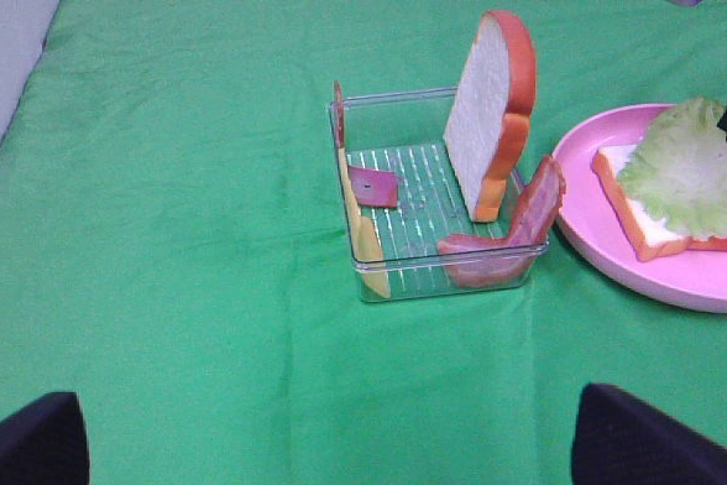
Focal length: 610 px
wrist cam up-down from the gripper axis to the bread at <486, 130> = up 0.009 meters
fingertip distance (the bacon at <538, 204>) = 0.334 meters
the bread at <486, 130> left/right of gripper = right
